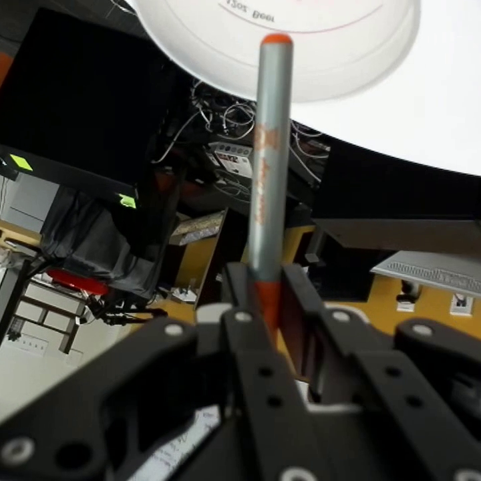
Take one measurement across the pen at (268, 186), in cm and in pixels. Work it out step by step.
Actual size ~ 1.1 cm
Opposite edges: (252, 186), (286, 188)
Size in the image = sqrt((286 - 252)**2 + (188 - 186)**2) = 34 px
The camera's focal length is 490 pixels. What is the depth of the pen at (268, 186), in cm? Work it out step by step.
Depth = focal length * actual size / size in the image = 490 * 1.1 / 34 = 15.9 cm
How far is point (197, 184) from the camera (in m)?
3.320
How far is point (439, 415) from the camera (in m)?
0.085
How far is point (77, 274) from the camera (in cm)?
214.9
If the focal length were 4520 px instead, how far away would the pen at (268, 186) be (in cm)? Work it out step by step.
Depth = focal length * actual size / size in the image = 4520 * 1.1 / 34 = 146.2 cm
